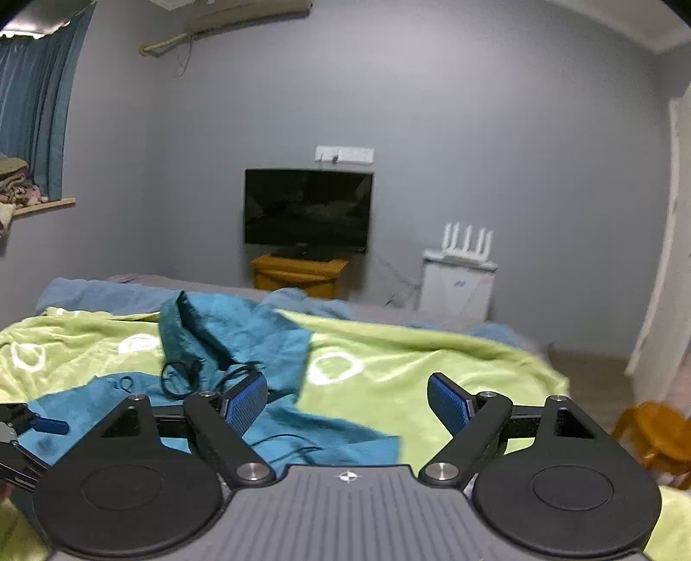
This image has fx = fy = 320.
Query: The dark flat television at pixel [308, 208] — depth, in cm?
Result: It's 181.2 centimetres away.
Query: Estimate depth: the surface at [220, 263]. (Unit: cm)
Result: About 220.3 centimetres from the camera.
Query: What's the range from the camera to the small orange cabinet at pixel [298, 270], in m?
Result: About 1.730 metres from the camera.
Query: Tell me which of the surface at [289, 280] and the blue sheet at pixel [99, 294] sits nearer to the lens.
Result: The blue sheet at pixel [99, 294], it seems.
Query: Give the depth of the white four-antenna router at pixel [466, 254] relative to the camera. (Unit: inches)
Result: It's roughly 70.4 inches from the lens.
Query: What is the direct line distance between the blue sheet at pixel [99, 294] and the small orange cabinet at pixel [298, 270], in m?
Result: Around 1.089 metres.
